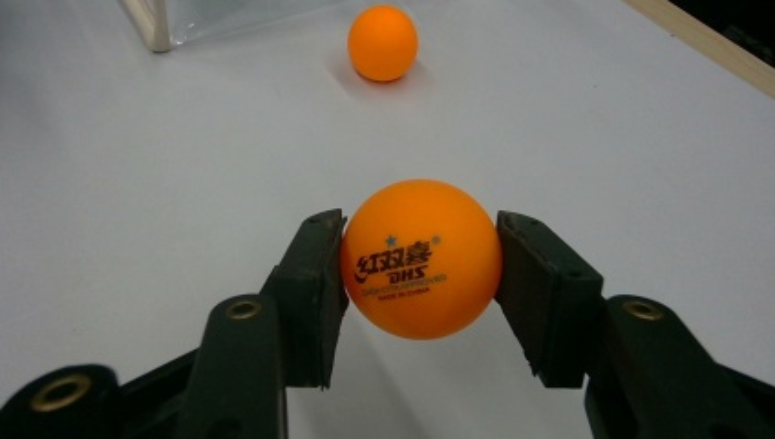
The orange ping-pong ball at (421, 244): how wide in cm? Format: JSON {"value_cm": 3.1}
